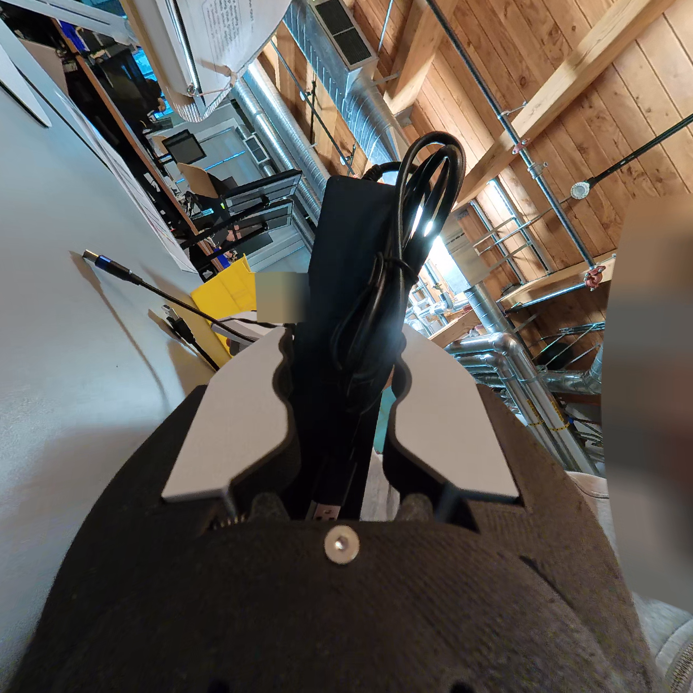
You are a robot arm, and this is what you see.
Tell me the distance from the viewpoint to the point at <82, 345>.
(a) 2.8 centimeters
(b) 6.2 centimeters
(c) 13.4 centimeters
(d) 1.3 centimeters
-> c
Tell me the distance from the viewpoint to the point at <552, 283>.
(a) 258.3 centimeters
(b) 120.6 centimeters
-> a
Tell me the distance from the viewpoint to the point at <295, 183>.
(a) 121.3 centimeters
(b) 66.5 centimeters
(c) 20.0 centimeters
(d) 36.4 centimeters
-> a
